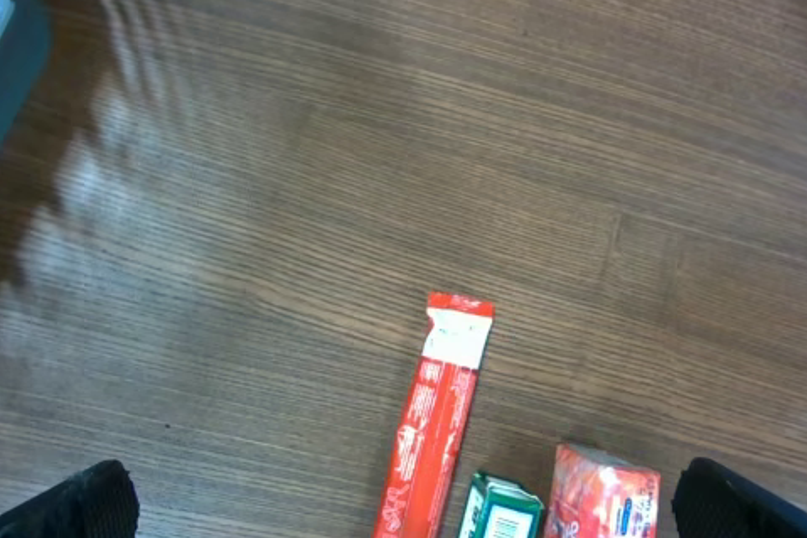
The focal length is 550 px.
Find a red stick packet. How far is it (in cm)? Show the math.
Location: (462, 314)
Endpoints: (395, 443), (455, 458)
Size in pixels = √((455 − 395)² + (458 − 443)²) = 62 px
Real size ≈ 2.8 cm
Depth = focal length × real size / size in pixels = 550 × 2.8 / 62 = 24.8 cm
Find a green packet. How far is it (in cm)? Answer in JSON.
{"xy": [502, 511], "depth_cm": 22.4}
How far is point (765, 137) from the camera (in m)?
0.294
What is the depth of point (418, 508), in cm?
24.2
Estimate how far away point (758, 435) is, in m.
0.278
